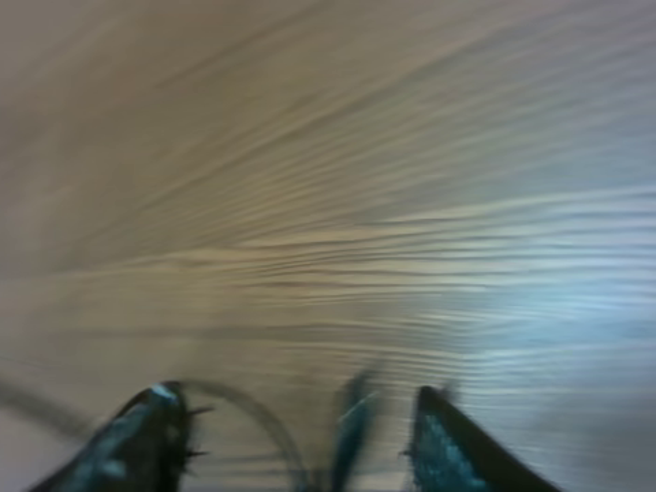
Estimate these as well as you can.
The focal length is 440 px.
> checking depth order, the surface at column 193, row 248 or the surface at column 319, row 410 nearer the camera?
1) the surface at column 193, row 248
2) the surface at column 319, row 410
2
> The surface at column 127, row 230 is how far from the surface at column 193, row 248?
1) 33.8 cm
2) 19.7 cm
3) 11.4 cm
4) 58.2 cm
3
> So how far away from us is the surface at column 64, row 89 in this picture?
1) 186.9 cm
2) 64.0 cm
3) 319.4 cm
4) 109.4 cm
2
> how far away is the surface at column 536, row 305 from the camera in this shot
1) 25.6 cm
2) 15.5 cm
1
